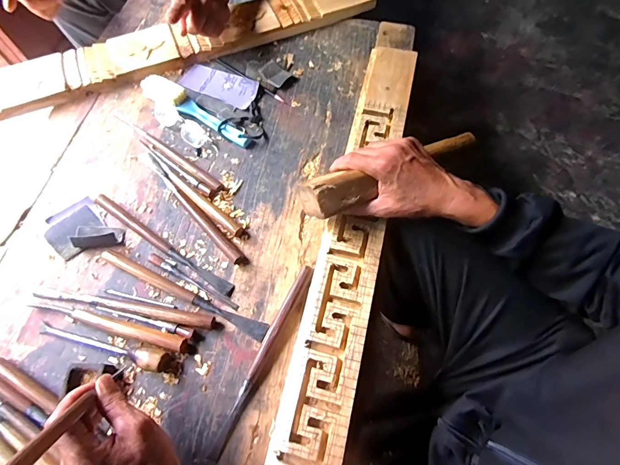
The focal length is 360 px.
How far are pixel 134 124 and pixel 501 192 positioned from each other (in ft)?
1.921

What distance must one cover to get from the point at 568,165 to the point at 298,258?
3.471 feet

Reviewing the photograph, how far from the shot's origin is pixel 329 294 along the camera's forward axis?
464 mm

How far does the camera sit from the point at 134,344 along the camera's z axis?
0.466m

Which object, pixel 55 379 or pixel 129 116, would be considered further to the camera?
pixel 129 116

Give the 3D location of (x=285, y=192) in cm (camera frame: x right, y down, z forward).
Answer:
(-3.9, -6.3, 56.4)

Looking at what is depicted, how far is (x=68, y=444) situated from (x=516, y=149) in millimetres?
1296

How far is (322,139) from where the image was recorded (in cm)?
60.7

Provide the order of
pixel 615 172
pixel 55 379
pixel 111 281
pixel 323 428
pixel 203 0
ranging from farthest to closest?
pixel 615 172, pixel 203 0, pixel 111 281, pixel 55 379, pixel 323 428

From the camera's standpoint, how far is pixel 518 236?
0.426 metres

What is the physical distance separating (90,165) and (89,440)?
1.448 ft

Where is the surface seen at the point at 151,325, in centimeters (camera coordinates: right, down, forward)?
(-21.0, 12.3, 47.6)

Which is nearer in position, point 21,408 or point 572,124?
point 21,408

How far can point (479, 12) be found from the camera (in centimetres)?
143.4

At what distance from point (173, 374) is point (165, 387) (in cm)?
1.7

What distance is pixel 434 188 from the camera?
43.8cm

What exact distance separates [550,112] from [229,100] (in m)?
1.122

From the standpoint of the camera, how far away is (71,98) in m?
0.646

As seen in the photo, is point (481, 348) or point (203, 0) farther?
point (203, 0)

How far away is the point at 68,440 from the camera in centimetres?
31.1

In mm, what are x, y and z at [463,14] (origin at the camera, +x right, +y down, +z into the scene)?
(605, -857, 1417)

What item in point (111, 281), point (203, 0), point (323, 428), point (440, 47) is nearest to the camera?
point (323, 428)

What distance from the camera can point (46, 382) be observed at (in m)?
0.453
